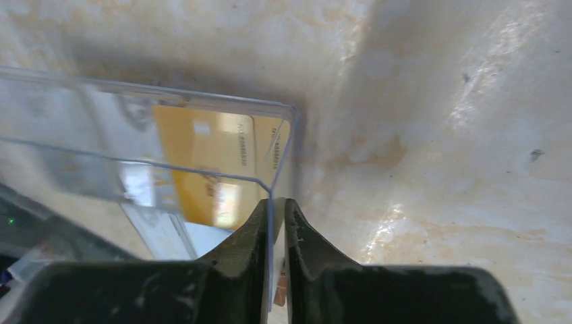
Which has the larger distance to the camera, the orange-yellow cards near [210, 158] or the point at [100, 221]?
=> point at [100, 221]
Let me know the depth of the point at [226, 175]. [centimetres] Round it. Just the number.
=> 18
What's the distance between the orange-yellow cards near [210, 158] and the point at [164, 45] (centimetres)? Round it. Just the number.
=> 7
